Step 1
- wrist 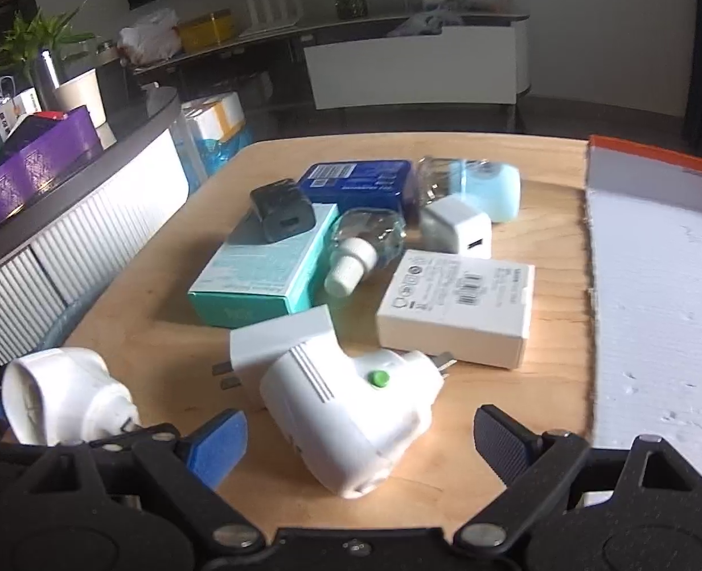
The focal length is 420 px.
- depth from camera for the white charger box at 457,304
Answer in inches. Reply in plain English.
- Roughly 8.1 in.
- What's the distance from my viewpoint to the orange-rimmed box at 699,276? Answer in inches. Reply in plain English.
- I'd estimate 8.6 in.
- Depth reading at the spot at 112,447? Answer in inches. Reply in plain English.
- It's 3.2 in away.
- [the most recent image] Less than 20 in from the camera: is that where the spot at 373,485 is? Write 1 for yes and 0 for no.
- 1
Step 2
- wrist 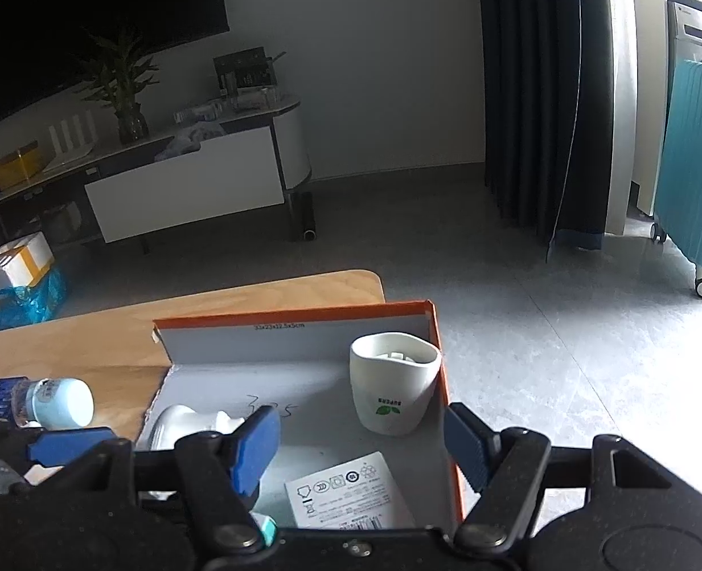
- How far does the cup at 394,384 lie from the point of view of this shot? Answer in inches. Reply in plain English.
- It's roughly 9.1 in from the lens.
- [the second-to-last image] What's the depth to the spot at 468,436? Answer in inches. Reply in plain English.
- Somewhere near 7.0 in.
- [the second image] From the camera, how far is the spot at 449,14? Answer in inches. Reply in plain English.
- The spot at 449,14 sits about 48.7 in away.
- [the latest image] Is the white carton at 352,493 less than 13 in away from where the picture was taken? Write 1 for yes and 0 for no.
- 1
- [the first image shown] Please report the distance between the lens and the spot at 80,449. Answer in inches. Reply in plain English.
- 3.0 in or so.
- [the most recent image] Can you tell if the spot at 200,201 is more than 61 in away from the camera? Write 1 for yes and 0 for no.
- 0
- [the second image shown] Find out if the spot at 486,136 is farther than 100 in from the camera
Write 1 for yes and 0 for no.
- 0
